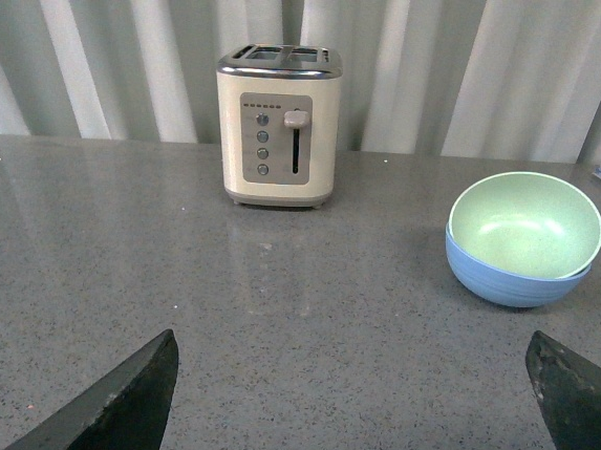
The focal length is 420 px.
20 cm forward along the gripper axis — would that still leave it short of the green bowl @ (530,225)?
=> Yes.
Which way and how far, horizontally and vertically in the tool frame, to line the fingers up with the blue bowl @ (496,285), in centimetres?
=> 15.8 cm right, 13.7 cm down.
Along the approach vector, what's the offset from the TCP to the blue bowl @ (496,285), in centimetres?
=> 23.0 cm.
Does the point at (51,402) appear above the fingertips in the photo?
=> No.
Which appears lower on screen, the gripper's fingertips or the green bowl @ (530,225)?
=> The gripper's fingertips.
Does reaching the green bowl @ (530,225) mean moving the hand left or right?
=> Right.
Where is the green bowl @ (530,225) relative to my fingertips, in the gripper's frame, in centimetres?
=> 22.9 cm right, 12.3 cm down, 32.7 cm forward.
